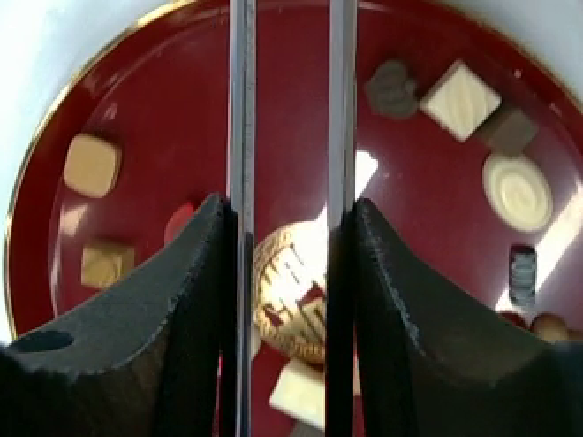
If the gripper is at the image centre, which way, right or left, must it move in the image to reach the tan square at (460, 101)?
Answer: right
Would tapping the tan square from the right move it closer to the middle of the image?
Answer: yes
